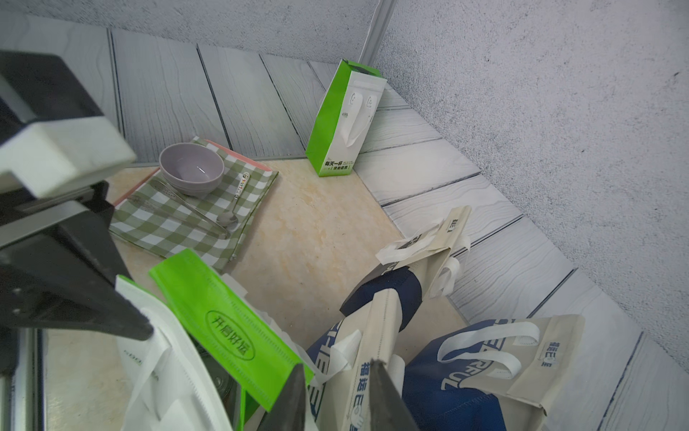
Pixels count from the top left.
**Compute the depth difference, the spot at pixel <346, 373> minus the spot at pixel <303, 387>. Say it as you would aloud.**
fourteen centimetres

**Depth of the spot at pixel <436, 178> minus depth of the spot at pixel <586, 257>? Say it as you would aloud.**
eighteen centimetres

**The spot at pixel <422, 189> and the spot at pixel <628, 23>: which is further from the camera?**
the spot at pixel <422, 189>

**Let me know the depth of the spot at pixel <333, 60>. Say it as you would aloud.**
sixty-three centimetres

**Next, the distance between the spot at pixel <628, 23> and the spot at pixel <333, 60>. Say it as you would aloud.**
fifty-three centimetres

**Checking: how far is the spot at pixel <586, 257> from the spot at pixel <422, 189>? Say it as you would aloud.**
thirty-three centimetres

